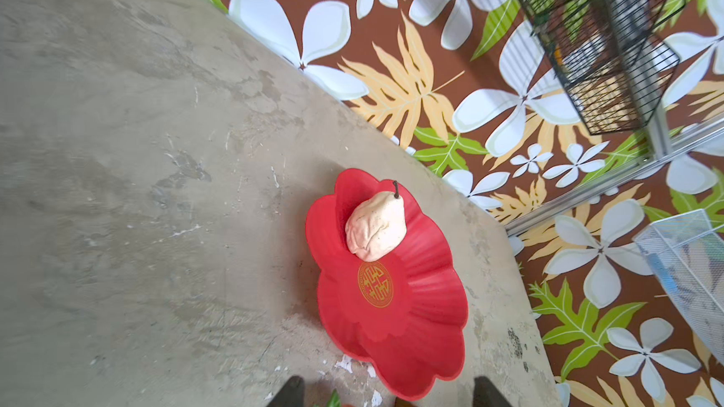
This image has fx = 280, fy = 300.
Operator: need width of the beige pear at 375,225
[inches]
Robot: Approx. 3.1 inches
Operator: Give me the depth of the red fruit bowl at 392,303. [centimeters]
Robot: Approx. 36.4 centimeters
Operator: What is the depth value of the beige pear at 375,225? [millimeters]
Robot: Approx. 311 millimeters
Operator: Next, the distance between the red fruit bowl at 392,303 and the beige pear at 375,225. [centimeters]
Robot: Approx. 10.9 centimeters
